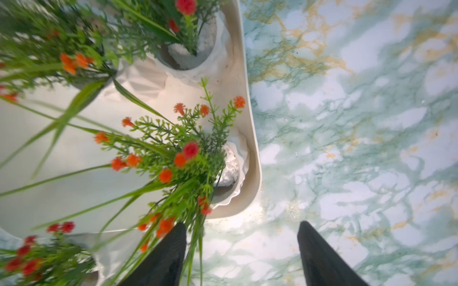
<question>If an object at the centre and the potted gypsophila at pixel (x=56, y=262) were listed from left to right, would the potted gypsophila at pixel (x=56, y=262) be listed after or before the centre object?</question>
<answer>before</answer>
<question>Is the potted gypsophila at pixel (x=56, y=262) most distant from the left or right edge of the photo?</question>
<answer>right</answer>
